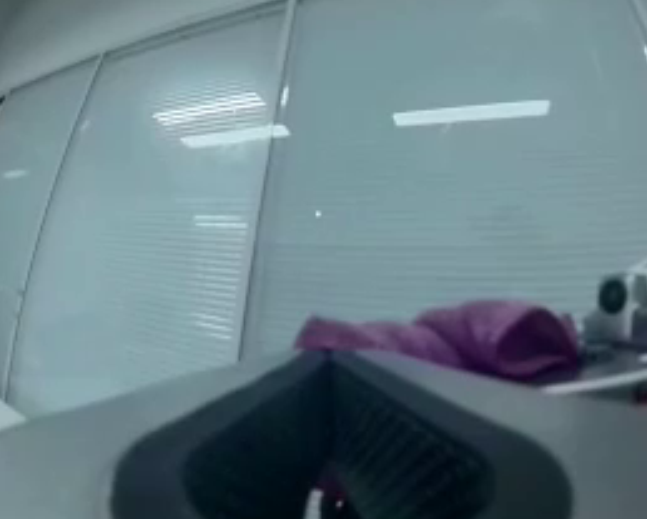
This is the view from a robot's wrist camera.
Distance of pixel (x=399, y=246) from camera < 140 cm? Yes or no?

Yes.

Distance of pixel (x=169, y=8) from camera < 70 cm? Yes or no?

No.

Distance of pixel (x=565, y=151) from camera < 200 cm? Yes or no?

Yes.

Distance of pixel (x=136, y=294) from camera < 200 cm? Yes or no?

Yes.

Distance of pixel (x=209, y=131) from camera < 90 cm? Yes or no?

No.

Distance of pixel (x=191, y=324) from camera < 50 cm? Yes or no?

No.

